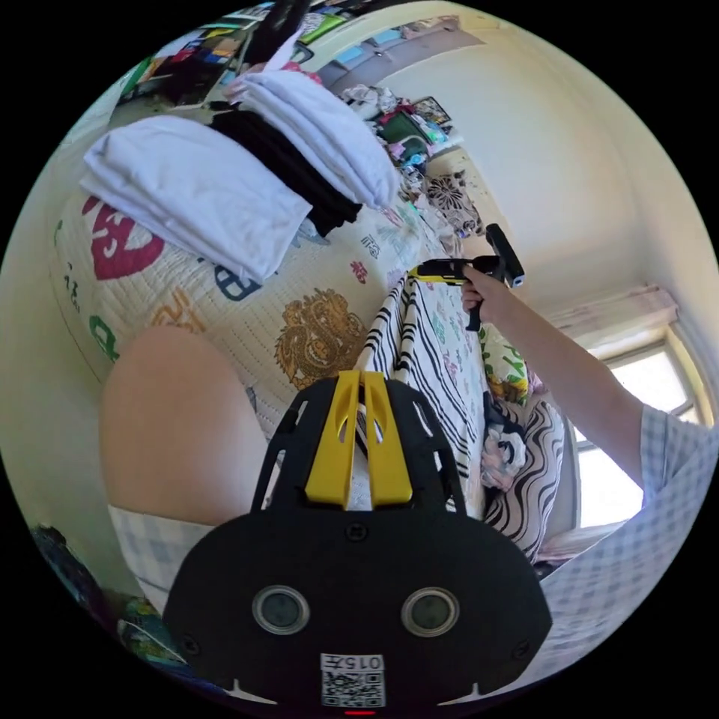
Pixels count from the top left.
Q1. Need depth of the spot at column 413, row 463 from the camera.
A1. about 7.0 cm

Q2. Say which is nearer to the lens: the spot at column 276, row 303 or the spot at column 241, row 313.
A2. the spot at column 241, row 313

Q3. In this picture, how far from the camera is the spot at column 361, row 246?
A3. about 42.3 cm

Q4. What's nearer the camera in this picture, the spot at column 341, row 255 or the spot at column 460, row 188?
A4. the spot at column 341, row 255

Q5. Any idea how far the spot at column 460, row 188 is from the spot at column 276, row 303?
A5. about 195.6 cm

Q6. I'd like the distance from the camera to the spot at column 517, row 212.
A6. about 129.7 cm

